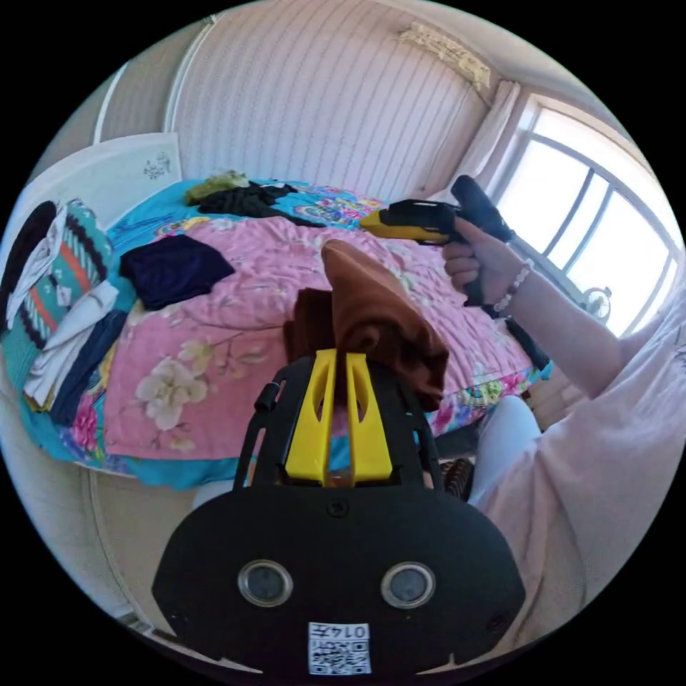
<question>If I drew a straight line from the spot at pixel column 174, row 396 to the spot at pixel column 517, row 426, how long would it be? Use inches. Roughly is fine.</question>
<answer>About 32 in</answer>
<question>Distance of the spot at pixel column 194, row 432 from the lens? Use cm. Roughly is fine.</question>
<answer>About 25 cm</answer>
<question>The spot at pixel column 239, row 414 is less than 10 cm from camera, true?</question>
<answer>No</answer>
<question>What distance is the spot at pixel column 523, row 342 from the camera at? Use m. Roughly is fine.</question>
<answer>About 0.74 m</answer>
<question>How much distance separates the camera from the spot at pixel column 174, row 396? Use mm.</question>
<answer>About 260 mm</answer>
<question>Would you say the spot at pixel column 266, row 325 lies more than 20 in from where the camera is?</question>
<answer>No</answer>
